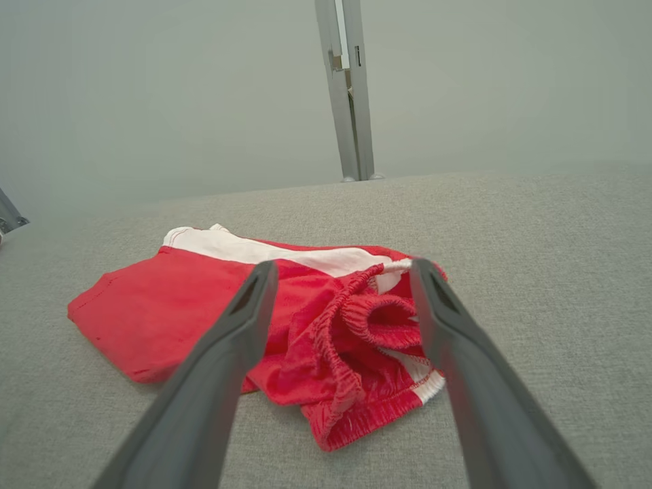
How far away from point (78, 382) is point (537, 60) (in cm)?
79.8

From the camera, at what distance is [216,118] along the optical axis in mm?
738

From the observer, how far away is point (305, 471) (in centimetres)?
19.0

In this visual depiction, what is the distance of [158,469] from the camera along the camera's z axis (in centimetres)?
5.4

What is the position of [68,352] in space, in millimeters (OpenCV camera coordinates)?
(-223, 93, 289)

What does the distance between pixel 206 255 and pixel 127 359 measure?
0.398 ft

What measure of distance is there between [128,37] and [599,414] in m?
0.892

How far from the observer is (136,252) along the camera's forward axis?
396mm

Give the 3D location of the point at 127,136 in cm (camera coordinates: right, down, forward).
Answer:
(-46.9, -25.5, 79.1)

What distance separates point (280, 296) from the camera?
0.246 metres

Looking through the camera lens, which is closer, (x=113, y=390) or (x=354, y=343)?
(x=354, y=343)

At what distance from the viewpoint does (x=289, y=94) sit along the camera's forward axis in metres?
0.689

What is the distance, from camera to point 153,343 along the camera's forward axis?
23.4 centimetres

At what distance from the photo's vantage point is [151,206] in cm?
51.6

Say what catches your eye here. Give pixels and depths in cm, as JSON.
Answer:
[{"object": "red shorts", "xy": [157, 313], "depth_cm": 26.5}]

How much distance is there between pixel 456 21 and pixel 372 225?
46.6 cm

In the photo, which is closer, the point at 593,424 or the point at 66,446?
the point at 593,424

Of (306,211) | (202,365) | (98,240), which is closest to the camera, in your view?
(202,365)
